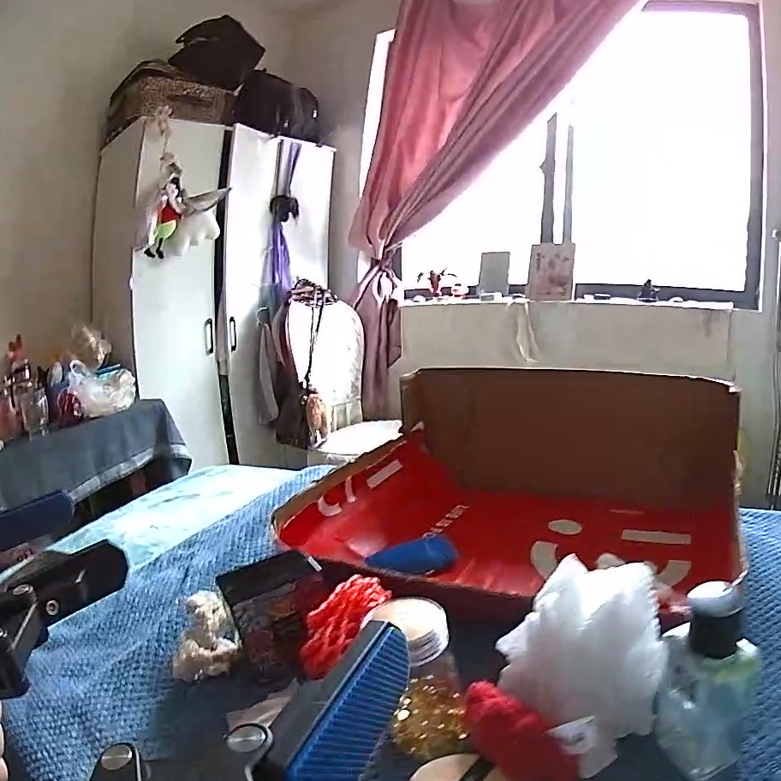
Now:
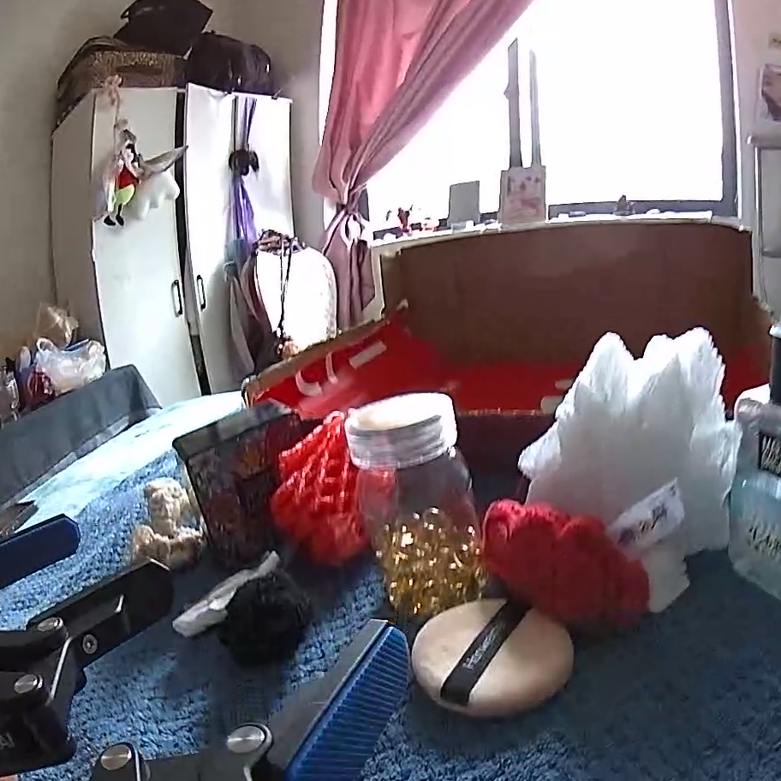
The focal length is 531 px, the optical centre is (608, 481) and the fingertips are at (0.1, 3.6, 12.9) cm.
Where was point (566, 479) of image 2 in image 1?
[528, 675]
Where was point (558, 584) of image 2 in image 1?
[514, 758]
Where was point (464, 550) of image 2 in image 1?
[450, 713]
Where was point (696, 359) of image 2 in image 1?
[636, 596]
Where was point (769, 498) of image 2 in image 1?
[682, 708]
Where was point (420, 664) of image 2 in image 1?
out of view
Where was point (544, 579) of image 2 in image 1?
[504, 752]
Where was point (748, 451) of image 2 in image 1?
[669, 671]
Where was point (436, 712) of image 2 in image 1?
out of view
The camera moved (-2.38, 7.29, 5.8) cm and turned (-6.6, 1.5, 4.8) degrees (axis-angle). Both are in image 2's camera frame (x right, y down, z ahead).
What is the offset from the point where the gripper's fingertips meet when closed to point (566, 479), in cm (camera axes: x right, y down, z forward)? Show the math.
In image 1: (528, 675)
Lens distortion: too large to triangulate
Depth by eye ≈ 20.7 cm
Right of the camera = (x - centre x) * depth / focal length = (566 - 608) * 20.7 / 531 = -1.6 cm
Down from the camera = (y - centre y) * depth / focal length = (479 - 481) * 20.7 / 531 = -0.1 cm
Offset = (right, down, depth) - fingertips = (-1.6, -0.1, 20.7) - (0.1, 3.6, 12.9) = (-1.7, -3.7, 7.8) cm
Would closing now pinch that exact spot? no
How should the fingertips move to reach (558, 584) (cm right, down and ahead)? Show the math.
In image 1: (514, 758)
Lens distortion: too large to triangulate
Depth by eye ≈ 17.8 cm
Right of the camera = (x - centre x) * depth / focal length = (558 - 608) * 17.8 / 531 = -1.7 cm
Down from the camera = (y - centre y) * depth / focal length = (584 - 481) * 17.8 / 531 = 3.5 cm
Offset = (right, down, depth) - fingertips = (-1.7, 3.5, 17.8) - (0.1, 3.6, 12.9) = (-1.8, -0.1, 4.9) cm
Would closing now pinch that exact spot? no
